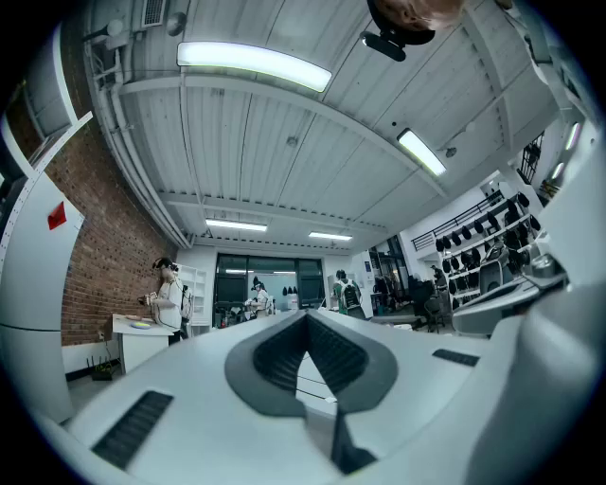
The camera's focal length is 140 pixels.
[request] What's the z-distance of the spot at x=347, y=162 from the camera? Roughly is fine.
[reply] 1.9 m
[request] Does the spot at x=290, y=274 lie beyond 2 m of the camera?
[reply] yes
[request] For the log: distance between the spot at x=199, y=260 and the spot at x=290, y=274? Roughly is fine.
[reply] 2.7 m
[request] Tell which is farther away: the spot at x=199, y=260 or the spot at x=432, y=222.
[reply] the spot at x=432, y=222
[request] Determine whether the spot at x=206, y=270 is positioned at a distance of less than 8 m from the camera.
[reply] yes
